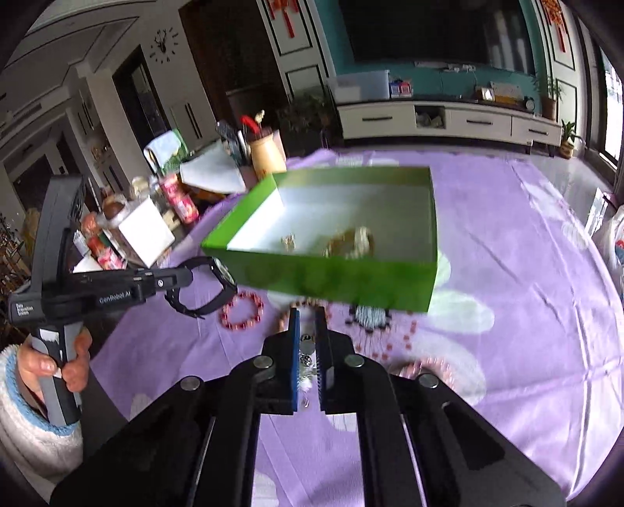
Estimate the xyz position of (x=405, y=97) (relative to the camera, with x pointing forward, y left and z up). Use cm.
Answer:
(146.1, -75.1, 120.9)

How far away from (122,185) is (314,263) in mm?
4210

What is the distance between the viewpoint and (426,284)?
0.635ft

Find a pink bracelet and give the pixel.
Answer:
(430, 366)

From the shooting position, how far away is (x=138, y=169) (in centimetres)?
294.4

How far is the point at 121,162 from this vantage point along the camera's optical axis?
2.631 metres

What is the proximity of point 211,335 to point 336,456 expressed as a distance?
0.671 ft

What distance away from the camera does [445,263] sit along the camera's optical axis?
0.263m

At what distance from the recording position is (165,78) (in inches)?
76.69

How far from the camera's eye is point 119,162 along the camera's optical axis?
2.602 m

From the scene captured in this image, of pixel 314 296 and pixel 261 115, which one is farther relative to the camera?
pixel 261 115

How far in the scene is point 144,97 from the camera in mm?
2501

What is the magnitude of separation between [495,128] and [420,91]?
2.315 ft

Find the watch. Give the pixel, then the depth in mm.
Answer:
(220, 275), 191 mm

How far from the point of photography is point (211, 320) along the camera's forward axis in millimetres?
290

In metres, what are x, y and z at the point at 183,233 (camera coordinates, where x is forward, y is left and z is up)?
(0.512, 0.294, 0.048)

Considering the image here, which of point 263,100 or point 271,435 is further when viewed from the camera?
point 263,100

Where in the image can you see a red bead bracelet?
(242, 312)

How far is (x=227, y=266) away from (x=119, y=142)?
3.933 meters

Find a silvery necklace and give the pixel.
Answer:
(306, 351)

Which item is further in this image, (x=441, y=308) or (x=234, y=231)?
(x=234, y=231)
